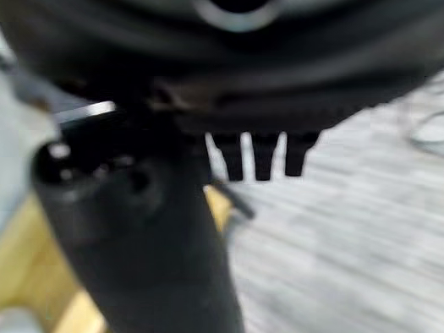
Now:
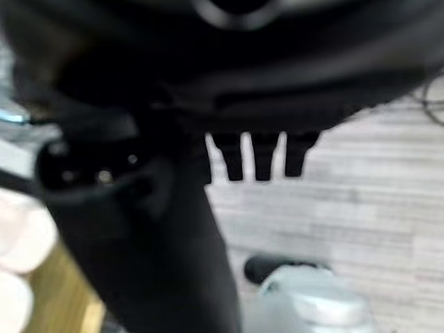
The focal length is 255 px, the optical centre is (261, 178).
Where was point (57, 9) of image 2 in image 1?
on the gripper
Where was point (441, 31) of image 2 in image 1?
on the gripper
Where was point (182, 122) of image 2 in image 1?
on the gripper
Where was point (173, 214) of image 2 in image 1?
on the gripper
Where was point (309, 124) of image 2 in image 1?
on the gripper
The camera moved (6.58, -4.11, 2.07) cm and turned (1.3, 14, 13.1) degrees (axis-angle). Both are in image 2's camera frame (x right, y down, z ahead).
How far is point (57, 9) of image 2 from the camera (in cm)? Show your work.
Match in image 1: it moves with the camera, so can't triangulate
Depth by eye ≈ 3.6 cm
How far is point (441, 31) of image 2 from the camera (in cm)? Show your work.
Match in image 1: it moves with the camera, so can't triangulate
Depth by eye ≈ 4.7 cm
